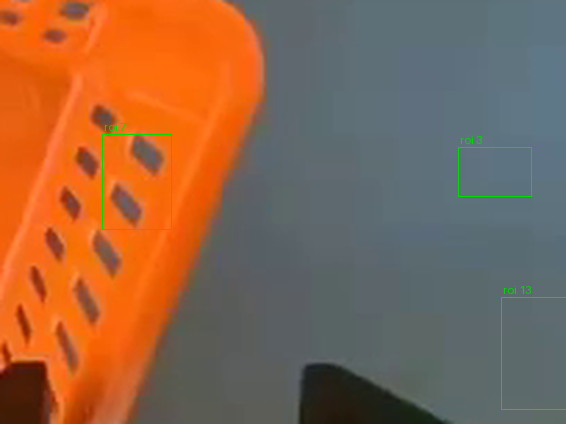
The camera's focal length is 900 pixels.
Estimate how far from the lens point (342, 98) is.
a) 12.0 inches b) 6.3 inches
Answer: b
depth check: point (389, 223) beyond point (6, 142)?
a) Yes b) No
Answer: a
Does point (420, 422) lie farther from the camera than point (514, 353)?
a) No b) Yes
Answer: a
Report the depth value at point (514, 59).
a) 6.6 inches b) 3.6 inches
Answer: a
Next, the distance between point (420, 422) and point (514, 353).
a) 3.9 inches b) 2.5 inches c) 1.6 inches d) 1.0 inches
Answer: a
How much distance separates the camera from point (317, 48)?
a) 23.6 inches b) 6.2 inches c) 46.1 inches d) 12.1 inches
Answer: b
